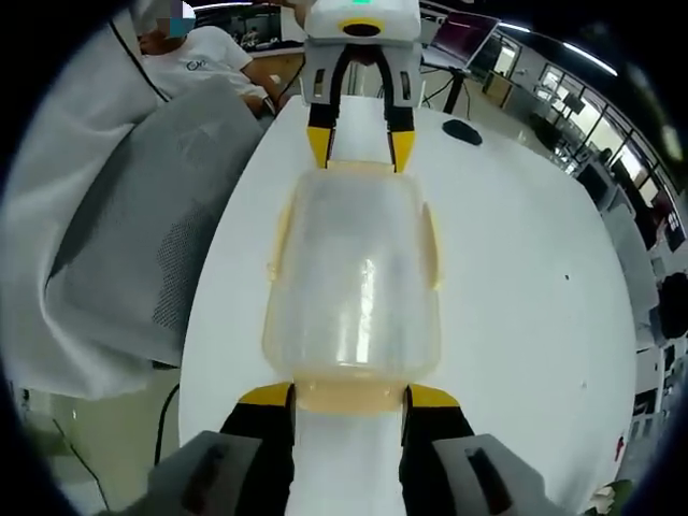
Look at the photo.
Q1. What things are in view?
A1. A clear plastic container, a white table, two grippers with yellow tips, a dark mouse-like object, a grey chair-like item, a person in a white shirt and a screen.

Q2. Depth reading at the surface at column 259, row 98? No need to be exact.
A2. 607 millimetres

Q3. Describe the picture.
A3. A fisheye view shows robot grippers at both ends of a translucent container in a bright, office-like room.

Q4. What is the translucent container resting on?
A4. The white table

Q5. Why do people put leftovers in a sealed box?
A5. Sealing them helps keep food fresh and stops it drying out.

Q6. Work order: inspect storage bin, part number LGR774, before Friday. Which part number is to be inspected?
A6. LGR774

